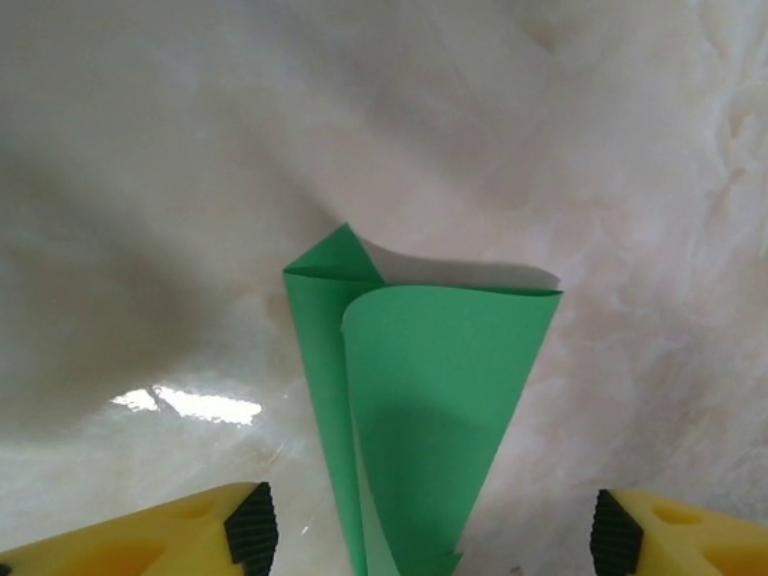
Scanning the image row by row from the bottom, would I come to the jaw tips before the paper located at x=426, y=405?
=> Yes.
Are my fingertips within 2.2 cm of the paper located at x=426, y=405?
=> No.
